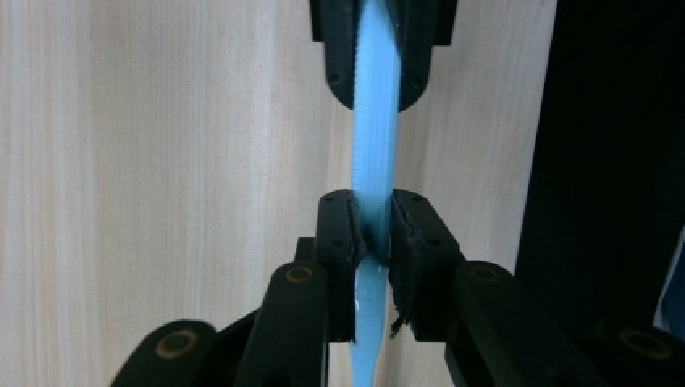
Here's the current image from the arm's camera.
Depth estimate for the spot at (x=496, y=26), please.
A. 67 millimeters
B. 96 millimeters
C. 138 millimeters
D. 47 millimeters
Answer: C. 138 millimeters
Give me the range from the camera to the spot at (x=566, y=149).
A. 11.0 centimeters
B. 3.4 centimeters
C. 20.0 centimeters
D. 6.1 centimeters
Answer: C. 20.0 centimeters
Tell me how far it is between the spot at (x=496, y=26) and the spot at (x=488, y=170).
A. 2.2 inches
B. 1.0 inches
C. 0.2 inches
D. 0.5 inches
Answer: A. 2.2 inches
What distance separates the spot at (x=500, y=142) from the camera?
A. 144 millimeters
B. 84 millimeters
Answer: A. 144 millimeters
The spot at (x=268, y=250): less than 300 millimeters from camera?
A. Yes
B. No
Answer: A. Yes
